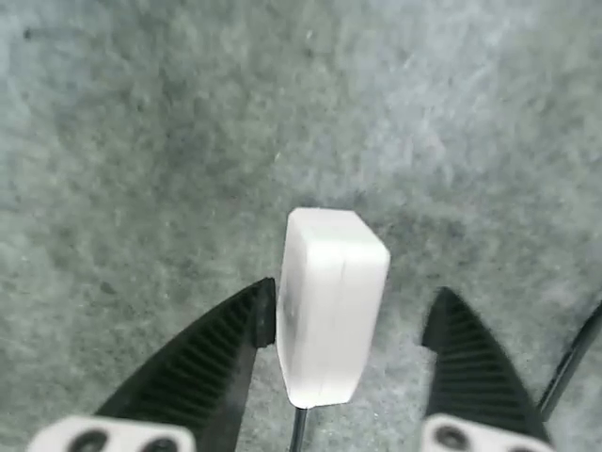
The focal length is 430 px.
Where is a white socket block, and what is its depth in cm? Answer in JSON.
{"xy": [329, 301], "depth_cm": 11.0}
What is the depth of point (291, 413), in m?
0.164
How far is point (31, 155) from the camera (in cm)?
13.4
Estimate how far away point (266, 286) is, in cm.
12.4
